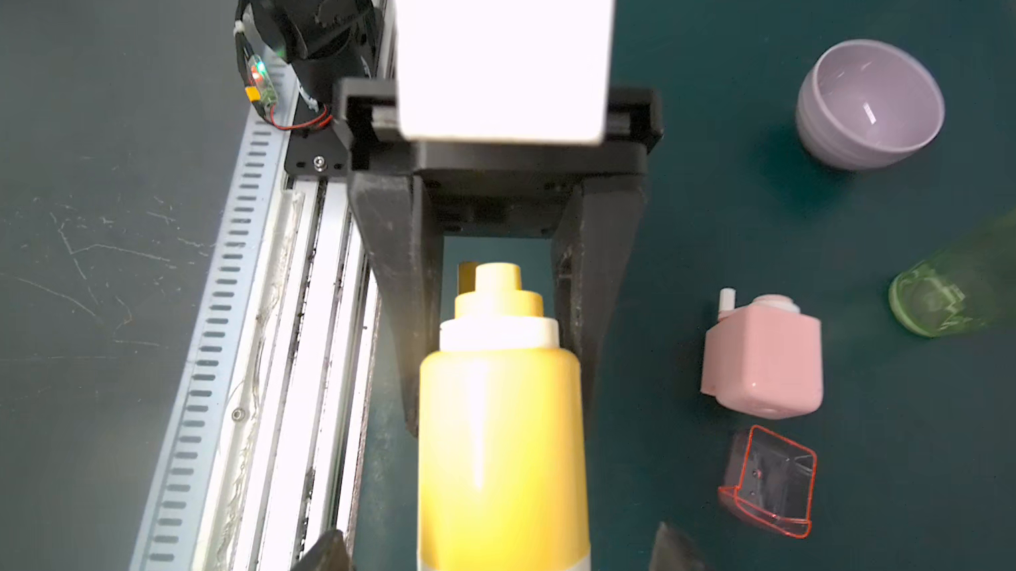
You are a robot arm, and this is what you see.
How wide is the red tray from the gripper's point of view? Around 70 mm
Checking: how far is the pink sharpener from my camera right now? Around 317 mm
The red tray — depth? Around 360 mm
